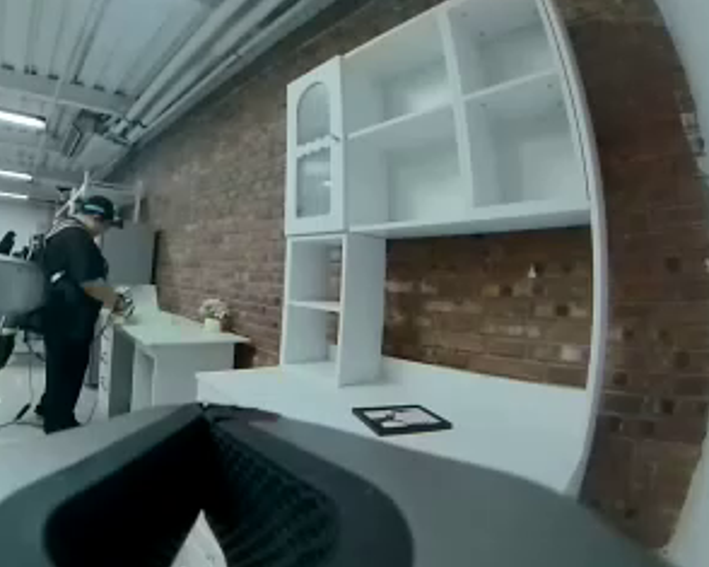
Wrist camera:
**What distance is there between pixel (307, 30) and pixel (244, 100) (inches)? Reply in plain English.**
The segment joining pixel (307, 30) and pixel (244, 100) has a length of 25.3in.

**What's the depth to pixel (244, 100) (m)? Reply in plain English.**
Pixel (244, 100) is at a depth of 2.143m.

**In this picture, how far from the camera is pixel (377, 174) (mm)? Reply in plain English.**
Pixel (377, 174) sits 1362mm from the camera.

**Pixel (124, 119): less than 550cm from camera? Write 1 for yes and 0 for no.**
1

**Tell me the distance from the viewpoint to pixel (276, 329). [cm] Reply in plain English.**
Looking through the camera, pixel (276, 329) is about 191.5cm away.

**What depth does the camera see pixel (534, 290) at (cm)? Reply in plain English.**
Pixel (534, 290) is at a depth of 119.3cm.

